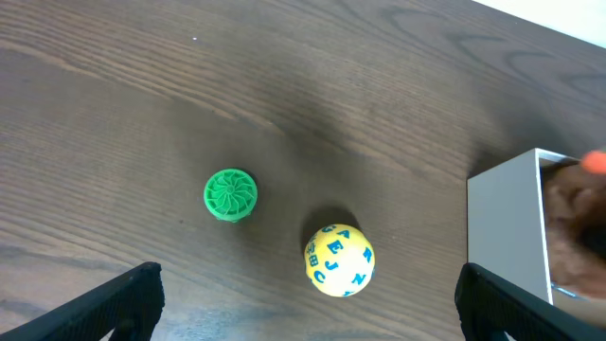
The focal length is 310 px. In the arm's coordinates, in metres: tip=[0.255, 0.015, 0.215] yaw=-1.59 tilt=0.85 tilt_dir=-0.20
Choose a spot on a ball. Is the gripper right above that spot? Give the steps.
Ball: pixel (339, 252)
Where the gripper would land: (258, 288)
Offset right in the picture ≈ 0.063 m
Offset up in the picture ≈ 0.029 m
Picture right, in the arm's axes = (cos(yaw), sin(yaw)) = (cos(-1.59), sin(-1.59)) = (-0.019, -1.000)
Picture up, in the arm's axes = (-sin(yaw), cos(yaw)) = (1.000, -0.019)
Move = offset right × picture right + offset up × picture up = 0.063 × (-0.019, -1.000) + 0.029 × (1.000, -0.019) = (0.028, -0.064) m
Goal = tip + move = (0.255, 0.015) + (0.028, -0.064) = (0.283, -0.049) m
Distance to move = √(0.028² + (-0.064)²) = 0.070 m
Lined up (within 0.02 m)? 0.070 ≥ 0.02, so no
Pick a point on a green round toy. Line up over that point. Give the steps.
Green round toy: pixel (230, 189)
Where the gripper would land: (258, 288)
Offset right in the picture ≈ -0.035 m
Offset up in the picture ≈ 0.091 m
Picture right, in the arm's axes = (cos(yaw), sin(yaw)) = (cos(-1.59), sin(-1.59)) = (-0.019, -1.000)
Picture up, in the arm's axes = (-sin(yaw), cos(yaw)) = (1.000, -0.019)
Move = offset right × picture right + offset up × picture up = -0.035 × (-0.019, -1.000) + 0.091 × (1.000, -0.019) = (0.092, 0.033) m
Goal = tip + move = (0.255, 0.015) + (0.092, 0.033) = (0.347, 0.048) m
Distance to move = √(0.092² + 0.033²) = 0.098 m
Already lined up (within 0.02 m)? 0.098 ≥ 0.02, so no
